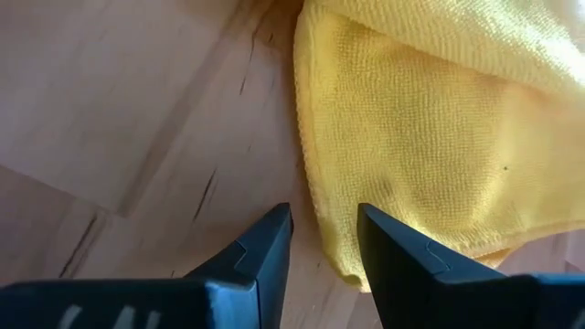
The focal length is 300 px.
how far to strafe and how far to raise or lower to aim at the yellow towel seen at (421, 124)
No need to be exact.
About 4 cm right and 3 cm up.
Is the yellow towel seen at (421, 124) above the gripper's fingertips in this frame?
Yes.
